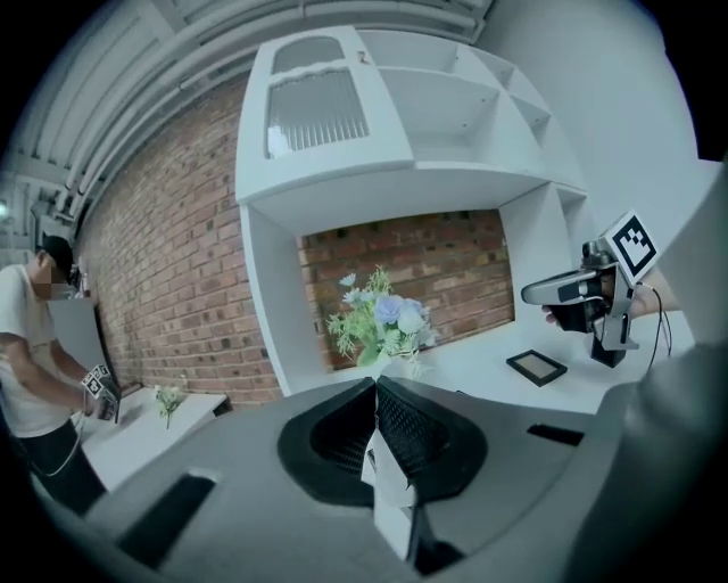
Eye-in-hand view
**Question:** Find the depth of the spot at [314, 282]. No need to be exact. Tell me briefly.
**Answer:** It's 0.54 meters away.

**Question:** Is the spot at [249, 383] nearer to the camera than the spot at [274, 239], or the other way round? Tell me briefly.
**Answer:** It looks like the spot at [274, 239] is nearer.

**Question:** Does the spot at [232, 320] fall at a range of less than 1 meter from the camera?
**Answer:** yes

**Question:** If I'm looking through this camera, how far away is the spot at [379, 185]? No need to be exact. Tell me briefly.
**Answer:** Looks like 0.28 meters.

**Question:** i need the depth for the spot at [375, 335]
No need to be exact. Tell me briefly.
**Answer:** 0.23 meters.

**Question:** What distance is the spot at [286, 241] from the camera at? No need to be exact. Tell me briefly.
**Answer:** Roughly 0.38 meters.

